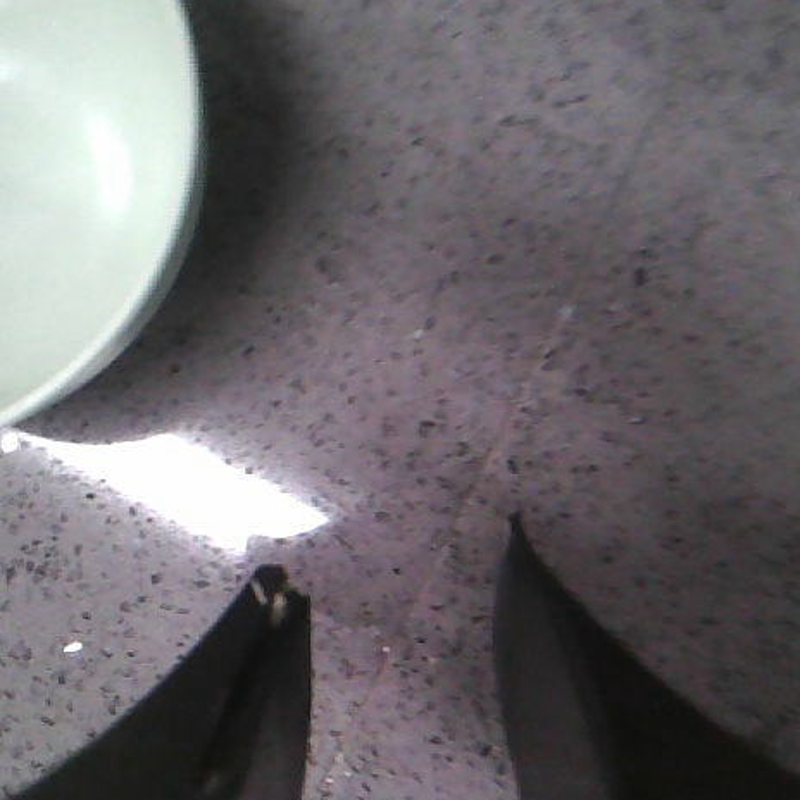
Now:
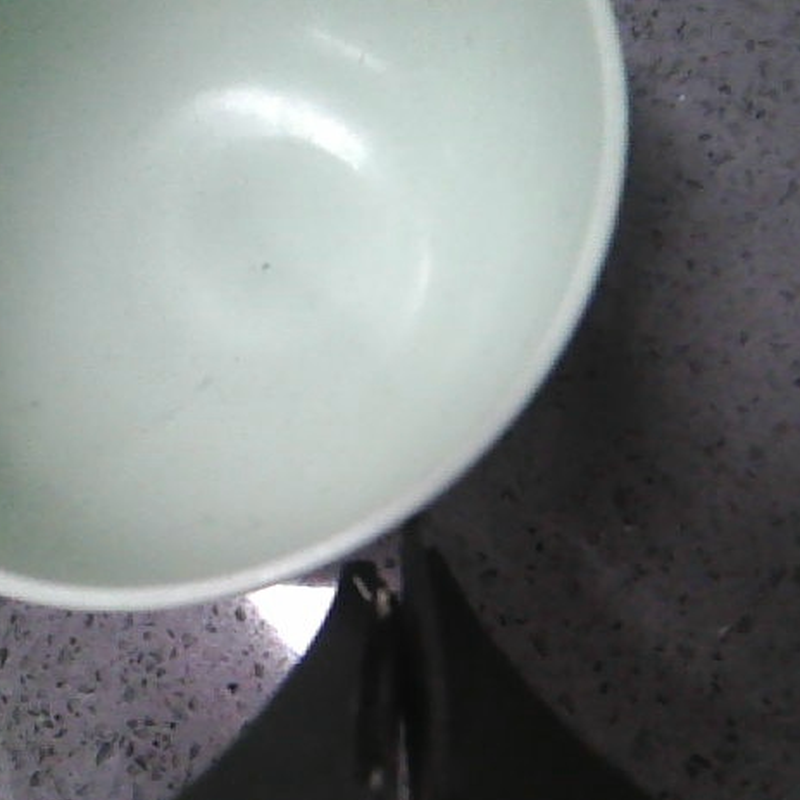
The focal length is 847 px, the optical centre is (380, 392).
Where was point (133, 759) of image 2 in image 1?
[34, 572]
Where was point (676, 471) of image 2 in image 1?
[352, 233]
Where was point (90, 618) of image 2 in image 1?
out of view
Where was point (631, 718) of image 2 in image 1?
[370, 410]
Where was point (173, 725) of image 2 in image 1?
[54, 537]
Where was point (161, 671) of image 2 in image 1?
[31, 504]
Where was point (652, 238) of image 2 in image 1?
[286, 65]
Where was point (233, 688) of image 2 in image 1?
[91, 496]
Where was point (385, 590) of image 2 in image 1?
on the gripper
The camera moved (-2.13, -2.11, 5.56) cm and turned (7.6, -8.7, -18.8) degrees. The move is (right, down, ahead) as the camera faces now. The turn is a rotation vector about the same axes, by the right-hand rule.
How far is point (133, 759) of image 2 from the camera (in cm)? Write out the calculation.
In image 1: (34, 572)
Lens distortion: small
Corrected for the turn = (34, 572) rotated by (-7.6, 8.7, 18.8) degrees = (111, 579)
Disparity in y = 579 - 759 = -180 px
Pixels from centre = 579 - 392 = 187 px
Depth = (focal length × move down - pixels from centre × move ahead) / disparity = (847 × (-2.11) - 187 × 5.56) / (-180) = (-1787.17 - 1039.72) / (-180) = -2826.89 / (-180) = 15.7 cm
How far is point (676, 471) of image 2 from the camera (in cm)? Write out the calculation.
In image 1: (352, 233)
Lens distortion: small
Corrected for the turn = (352, 233) rotated by (-7.6, 8.7, 18.8) degrees = (513, 365)
Disparity in x = 513 - 676 = -163 px
Pixels from centre = 513 - 380 = 133 px
Depth = (focal length × move right - pixels from centre × move ahead) / disparity = (847 × (-2.13) - 133 × 5.56) / (-163) = (-1804.11 - 739.48) / (-163) = -2543.59 / (-163) = 15.6 cm
